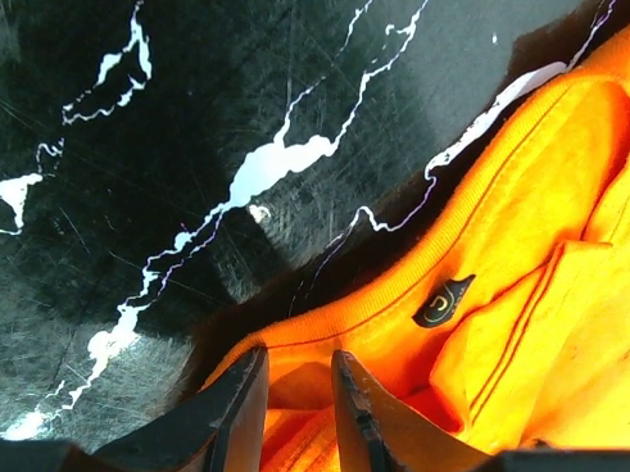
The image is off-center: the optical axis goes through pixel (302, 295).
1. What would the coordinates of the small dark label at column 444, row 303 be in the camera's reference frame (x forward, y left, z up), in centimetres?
(16.4, -4.7, -0.2)
